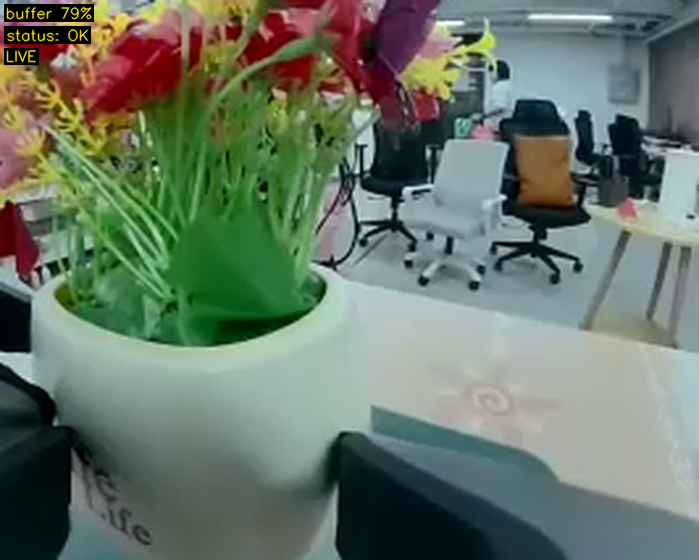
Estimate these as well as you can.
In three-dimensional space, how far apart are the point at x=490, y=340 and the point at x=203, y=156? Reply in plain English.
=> Just about 0.398 m.
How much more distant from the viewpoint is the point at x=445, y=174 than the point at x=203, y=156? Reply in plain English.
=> Close to 2.627 m.
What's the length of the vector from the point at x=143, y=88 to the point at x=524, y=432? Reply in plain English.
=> Looks like 0.330 m.
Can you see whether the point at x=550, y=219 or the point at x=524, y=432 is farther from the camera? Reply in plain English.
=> The point at x=550, y=219 is more distant.
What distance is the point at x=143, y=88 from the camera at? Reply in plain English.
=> Its depth is about 0.090 m.
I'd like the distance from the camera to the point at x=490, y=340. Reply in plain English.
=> 0.430 m from the camera.
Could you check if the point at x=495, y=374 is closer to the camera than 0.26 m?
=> Nope
